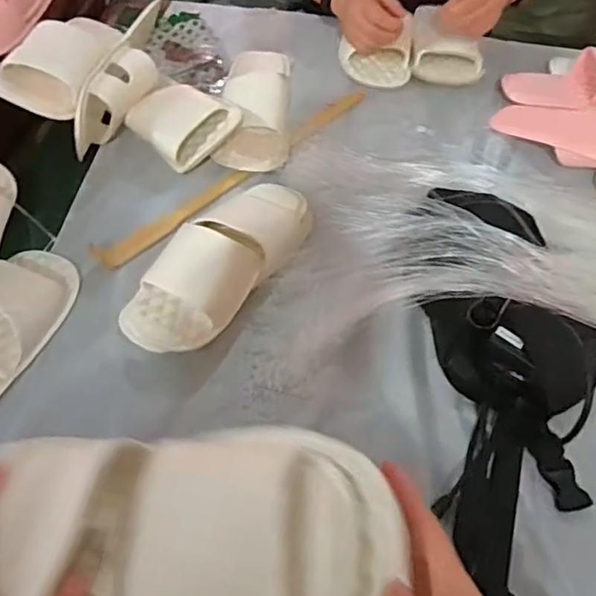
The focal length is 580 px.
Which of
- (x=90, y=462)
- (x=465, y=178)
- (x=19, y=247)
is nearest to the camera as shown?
(x=90, y=462)

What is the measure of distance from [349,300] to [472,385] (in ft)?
0.459

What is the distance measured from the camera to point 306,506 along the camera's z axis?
0.324 meters

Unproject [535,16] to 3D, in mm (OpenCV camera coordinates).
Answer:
(679, -817, 1637)

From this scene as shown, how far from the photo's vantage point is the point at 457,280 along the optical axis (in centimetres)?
58.7

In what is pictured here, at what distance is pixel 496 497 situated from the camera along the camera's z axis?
0.509 metres

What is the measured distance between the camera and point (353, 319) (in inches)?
22.87

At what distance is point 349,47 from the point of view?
0.872 m

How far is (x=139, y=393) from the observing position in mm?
550

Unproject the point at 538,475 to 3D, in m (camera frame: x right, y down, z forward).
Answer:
(0.204, 0.149, 0.522)

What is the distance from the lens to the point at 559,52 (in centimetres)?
92.7

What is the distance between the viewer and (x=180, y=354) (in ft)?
1.873

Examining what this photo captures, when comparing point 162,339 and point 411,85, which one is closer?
point 162,339

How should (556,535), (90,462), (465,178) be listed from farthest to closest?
(465,178)
(556,535)
(90,462)

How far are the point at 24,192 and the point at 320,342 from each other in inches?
15.34

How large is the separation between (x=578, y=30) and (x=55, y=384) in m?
1.764

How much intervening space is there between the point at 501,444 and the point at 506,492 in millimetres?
40

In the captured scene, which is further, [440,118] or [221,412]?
[440,118]

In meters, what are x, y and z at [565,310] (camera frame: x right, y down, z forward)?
(0.257, 0.009, 0.578)

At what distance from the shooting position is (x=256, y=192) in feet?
2.231

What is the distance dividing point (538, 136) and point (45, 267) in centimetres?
66.3

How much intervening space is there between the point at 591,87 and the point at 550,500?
64.3 cm

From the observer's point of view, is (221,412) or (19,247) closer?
(221,412)
